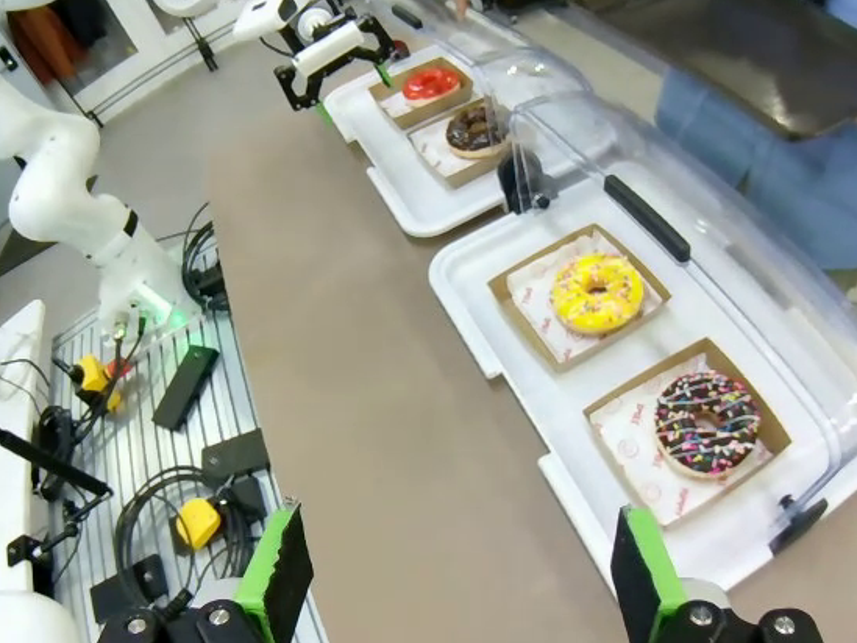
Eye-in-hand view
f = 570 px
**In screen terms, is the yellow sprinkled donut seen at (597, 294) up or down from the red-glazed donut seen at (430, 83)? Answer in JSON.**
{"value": "down"}

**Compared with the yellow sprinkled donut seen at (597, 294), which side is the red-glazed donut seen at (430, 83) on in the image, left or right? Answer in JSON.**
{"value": "left"}

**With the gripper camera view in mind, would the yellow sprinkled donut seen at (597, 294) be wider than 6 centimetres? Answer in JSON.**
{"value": true}

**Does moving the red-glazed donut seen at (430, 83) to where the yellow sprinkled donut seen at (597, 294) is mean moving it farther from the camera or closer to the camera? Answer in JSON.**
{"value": "closer"}

